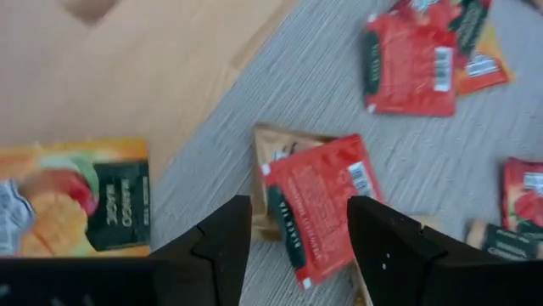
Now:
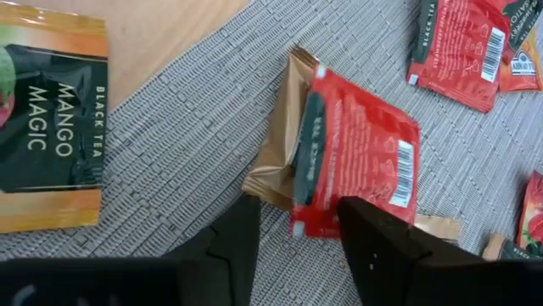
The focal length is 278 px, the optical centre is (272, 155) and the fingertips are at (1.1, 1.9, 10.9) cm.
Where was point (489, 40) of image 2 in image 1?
[436, 58]
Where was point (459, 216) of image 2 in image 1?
[437, 211]
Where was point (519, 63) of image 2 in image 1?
[476, 65]
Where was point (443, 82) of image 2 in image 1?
[400, 103]
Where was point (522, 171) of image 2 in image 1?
[500, 158]
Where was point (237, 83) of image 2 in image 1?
[228, 150]
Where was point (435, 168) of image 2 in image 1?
[407, 175]
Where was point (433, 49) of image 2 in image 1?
[383, 80]
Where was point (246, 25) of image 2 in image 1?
[228, 106]
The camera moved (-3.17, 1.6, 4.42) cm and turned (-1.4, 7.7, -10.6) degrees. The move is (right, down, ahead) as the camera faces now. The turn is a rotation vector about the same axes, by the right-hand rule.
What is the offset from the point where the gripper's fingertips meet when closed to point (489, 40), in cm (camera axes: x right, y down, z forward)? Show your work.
In image 1: (436, 58)
Lens distortion: small
Corrected for the turn = (436, 58) rotated by (1.4, -7.7, 10.6) degrees = (404, 84)
Disparity in x = 404 − 489 = -85 px
Pixels from centre = 404 − 272 = 132 px
Depth = (focal length × move right − pixels from centre × move ahead) / disparity = (278 × (-3.17) − 132 × 4.42) / (-85) = (-881.26 − 583.44) / (-85) = -1464.7 / (-85) = 17.2 cm
Right of the camera ≈ 13.6 cm
Down from the camera ≈ -7.2 cm
From the fingertips = (right, down, depth) − fingertips = (13.6, -7.2, 17.2) − (1.1, 1.9, 10.9) = (12.5, -9.1, 6.3) cm
Between the fingers? no
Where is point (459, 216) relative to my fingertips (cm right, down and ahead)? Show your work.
In image 1: (437, 211)
Lens distortion: small
Corrected for the turn = (437, 211) rotated by (1.4, -7.7, 10.6) degrees = (378, 225)
Disparity in x = 378 − 459 = -81 px
Pixels from centre = 378 − 272 = 106 px
Depth = (focal length × move right − pixels from centre × move ahead) / disparity = (278 × (-3.17) − 106 × 4.42) / (-81) = (-881.26 − 468.52) / (-81) = -1349.78 / (-81) = 16.7 cm
Right of the camera ≈ 11.4 cm
Down from the camera ≈ 3.7 cm
From the fingertips = (right, down, depth) − fingertips = (11.4, 3.7, 16.7) − (1.1, 1.9, 10.9) = (10.3, 1.8, 5.8) cm
Between the fingers? no
